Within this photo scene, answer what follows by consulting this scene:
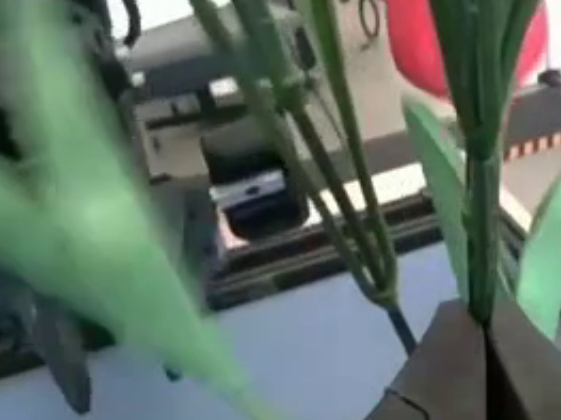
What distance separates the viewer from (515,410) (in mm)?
73

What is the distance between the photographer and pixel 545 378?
0.243 ft

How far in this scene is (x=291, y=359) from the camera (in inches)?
22.31

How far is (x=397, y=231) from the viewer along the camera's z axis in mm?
680

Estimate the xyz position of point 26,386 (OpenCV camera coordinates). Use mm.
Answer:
(-210, 151, 634)

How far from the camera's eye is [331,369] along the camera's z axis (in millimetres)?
541

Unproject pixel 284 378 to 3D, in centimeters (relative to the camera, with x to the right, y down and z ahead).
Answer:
(0.6, 13.2, 55.0)

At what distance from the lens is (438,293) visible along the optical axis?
59.3cm

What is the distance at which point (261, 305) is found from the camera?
25.53 inches

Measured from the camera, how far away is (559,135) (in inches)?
109.04

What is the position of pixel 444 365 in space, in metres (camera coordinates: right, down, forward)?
(0.019, 0.018, 0.079)

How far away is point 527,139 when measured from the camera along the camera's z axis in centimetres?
282.0
